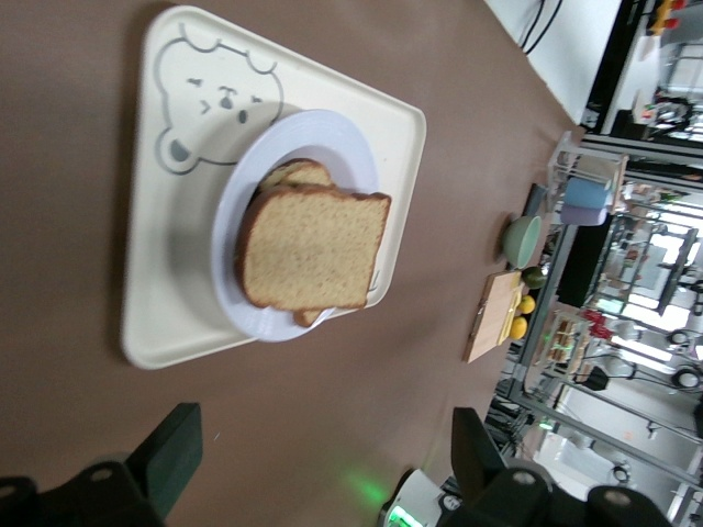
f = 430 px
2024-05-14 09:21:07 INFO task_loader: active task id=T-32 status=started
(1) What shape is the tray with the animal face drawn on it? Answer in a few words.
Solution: Rectangular with rounded corners
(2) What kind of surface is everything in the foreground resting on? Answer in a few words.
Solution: A smooth brown tabletop
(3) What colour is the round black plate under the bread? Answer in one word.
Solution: White
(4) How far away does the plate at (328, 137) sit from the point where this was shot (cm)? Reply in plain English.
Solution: Relative to the camera, the plate at (328, 137) sits at a depth of 39 cm.
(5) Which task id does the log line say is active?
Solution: The active task id is T-32.
